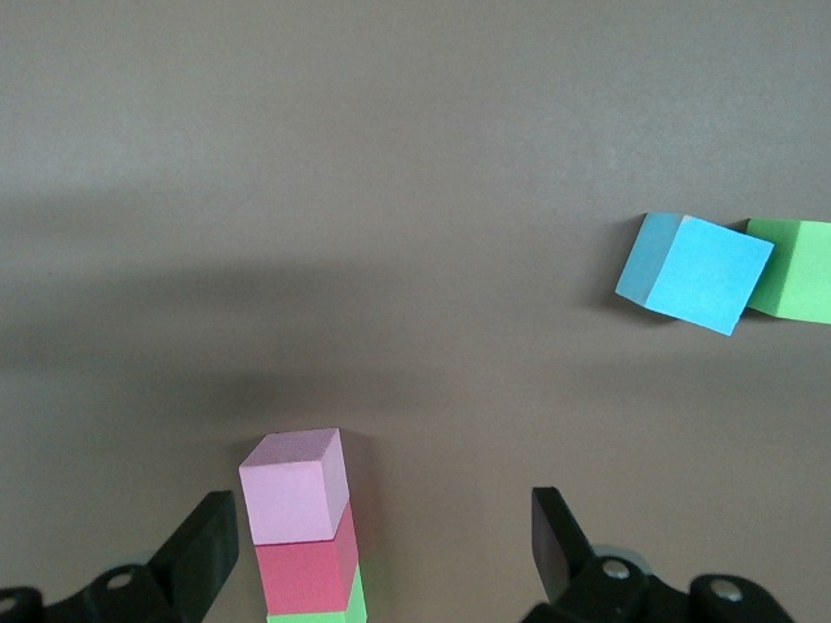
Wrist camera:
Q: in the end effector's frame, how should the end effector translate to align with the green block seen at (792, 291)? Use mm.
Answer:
240 right; 57 up
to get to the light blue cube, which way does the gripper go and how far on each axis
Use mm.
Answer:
181 right; 70 up; 149 forward
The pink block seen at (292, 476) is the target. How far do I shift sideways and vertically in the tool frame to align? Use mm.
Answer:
74 left; 74 down
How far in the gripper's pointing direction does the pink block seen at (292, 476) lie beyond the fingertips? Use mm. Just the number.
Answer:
176
